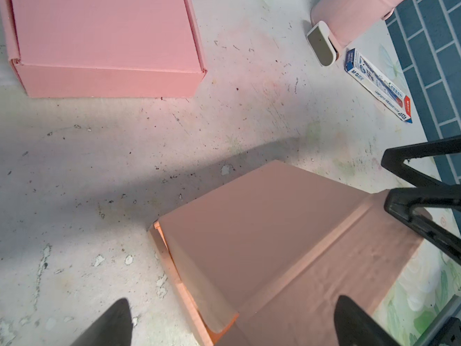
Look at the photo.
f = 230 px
Determine how far the end effector tips are from the pink box located at 101,27.

224 millimetres

